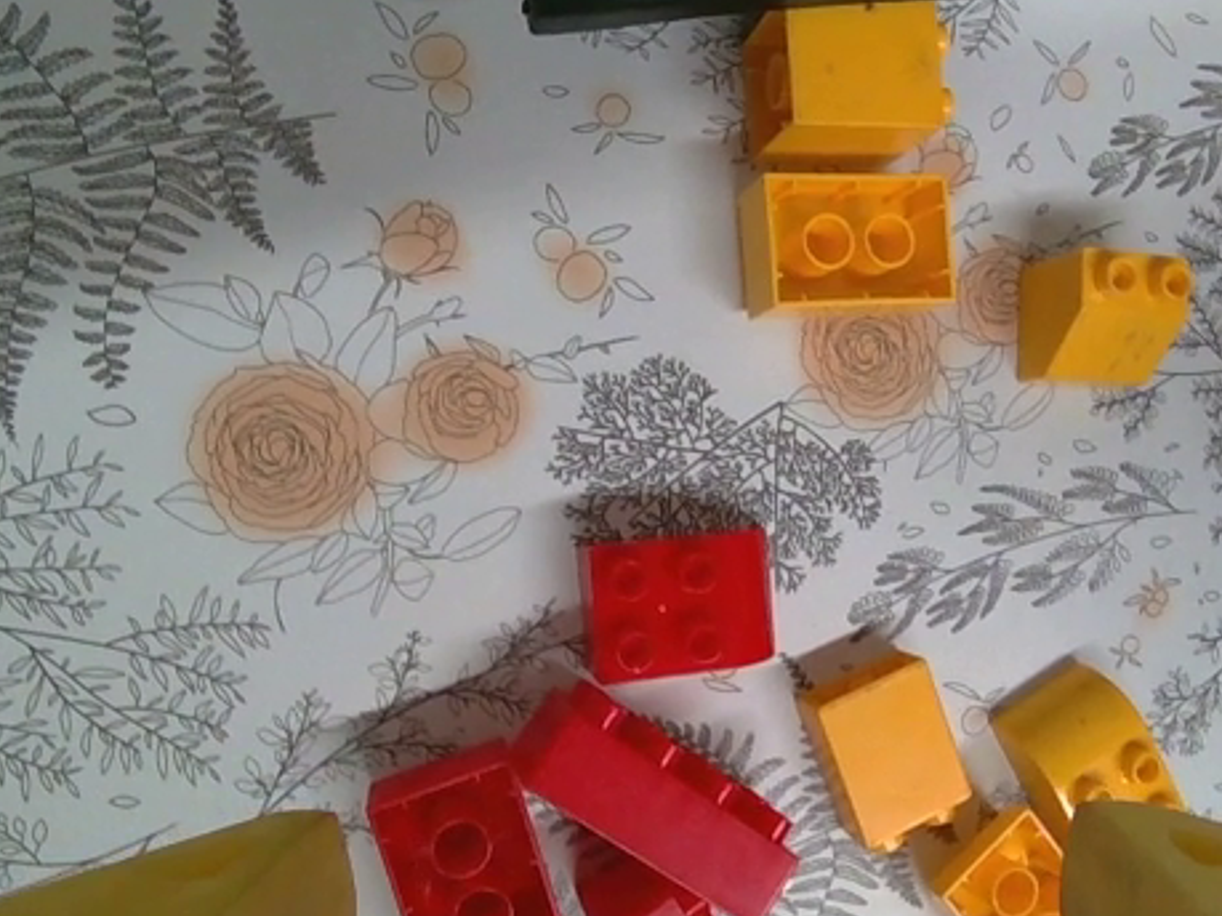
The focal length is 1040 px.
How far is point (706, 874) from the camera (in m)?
0.226
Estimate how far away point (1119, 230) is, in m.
0.293
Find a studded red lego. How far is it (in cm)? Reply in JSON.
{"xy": [451, 824], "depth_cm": 22.1}
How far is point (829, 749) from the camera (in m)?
0.255
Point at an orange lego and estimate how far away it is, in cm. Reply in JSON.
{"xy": [877, 725], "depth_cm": 25.5}
